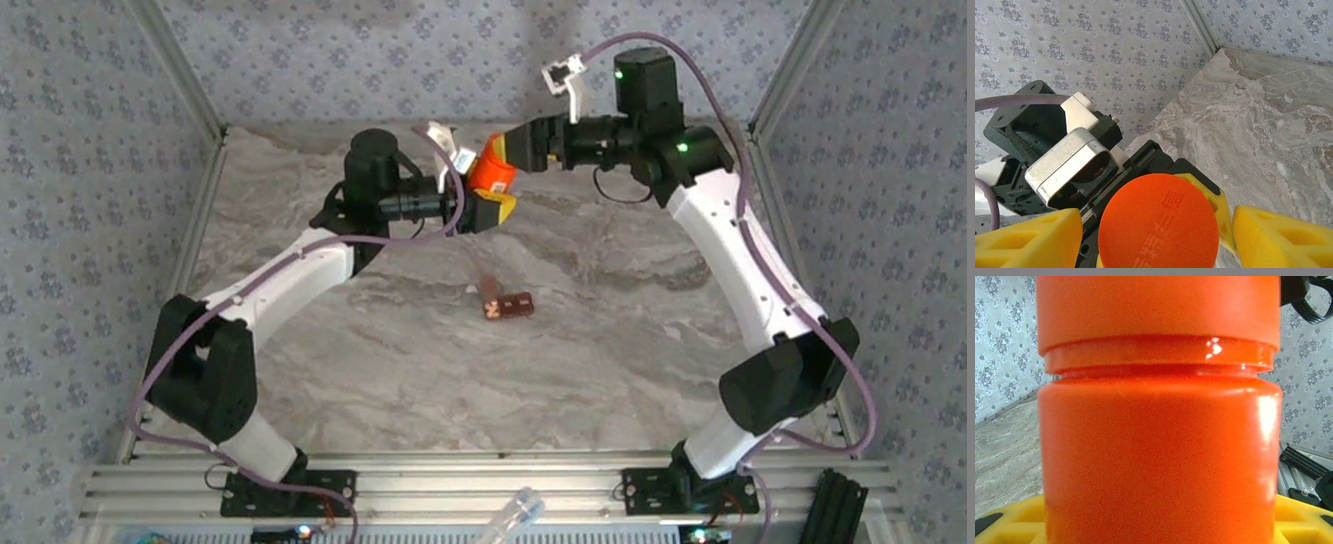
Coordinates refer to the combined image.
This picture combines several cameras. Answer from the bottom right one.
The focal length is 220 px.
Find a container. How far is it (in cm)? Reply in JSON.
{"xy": [1160, 443], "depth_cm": 4.3}
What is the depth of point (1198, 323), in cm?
4.3
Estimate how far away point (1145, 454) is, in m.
0.044
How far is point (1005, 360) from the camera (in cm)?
54.2
